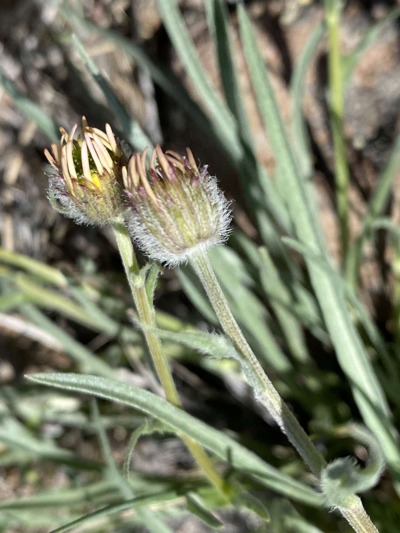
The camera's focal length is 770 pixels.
(1) I'd like the distance from the camera to the sunlit leaf blade at (184, 427).
A) 101 millimetres B) 57 millimetres C) 181 millimetres D) 32 millimetres
Solution: A
(2) Need the sunlit leaf blade at (184, 427)'s length.
A) 9 millimetres B) 19 millimetres C) 42 millimetres
Solution: C
(3) What distance is the flower stem at (157, 346) from the camera at?
A) 102 millimetres B) 170 millimetres C) 61 millimetres
Solution: A
(4) how far is the sunlit leaf blade at (184, 427) from the flower stem at (157, 346) in real life
I need it in millimeters.
Solution: 11 millimetres.
